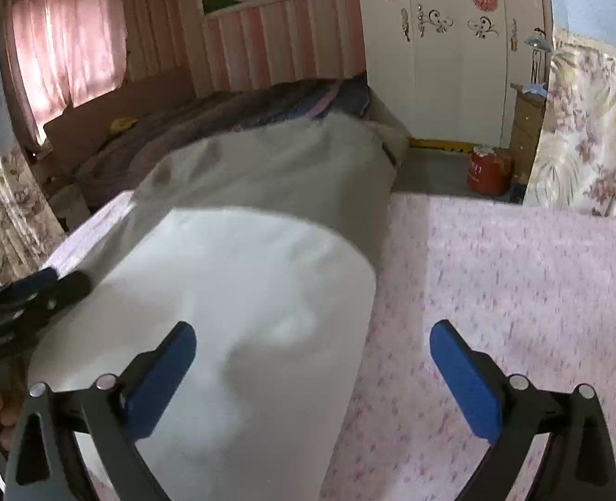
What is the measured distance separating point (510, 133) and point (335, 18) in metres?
1.957

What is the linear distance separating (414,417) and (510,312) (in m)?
0.117

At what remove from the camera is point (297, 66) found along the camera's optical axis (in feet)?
8.295

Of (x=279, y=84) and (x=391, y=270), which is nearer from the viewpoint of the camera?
(x=391, y=270)

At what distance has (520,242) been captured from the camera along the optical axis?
0.761 ft

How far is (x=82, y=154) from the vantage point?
1759 millimetres

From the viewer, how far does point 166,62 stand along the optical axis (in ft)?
8.218

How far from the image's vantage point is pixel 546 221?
0.247 m

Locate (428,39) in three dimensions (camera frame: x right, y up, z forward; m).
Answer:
(0.924, 1.609, 1.592)

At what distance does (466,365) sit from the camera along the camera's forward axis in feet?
0.248

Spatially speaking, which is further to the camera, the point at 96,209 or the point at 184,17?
the point at 184,17

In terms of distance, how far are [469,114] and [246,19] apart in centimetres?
244.1

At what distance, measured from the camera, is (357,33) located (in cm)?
213.5

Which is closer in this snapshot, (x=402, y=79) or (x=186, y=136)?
(x=186, y=136)

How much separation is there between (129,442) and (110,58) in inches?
123.88

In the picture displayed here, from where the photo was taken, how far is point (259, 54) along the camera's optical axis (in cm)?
250.5

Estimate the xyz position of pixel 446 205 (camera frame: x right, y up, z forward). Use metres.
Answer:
(0.159, 0.051, 0.296)

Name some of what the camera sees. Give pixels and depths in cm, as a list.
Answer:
- red canister (489,170): 147.0 cm
- white wardrobe (450,41): 154.2 cm
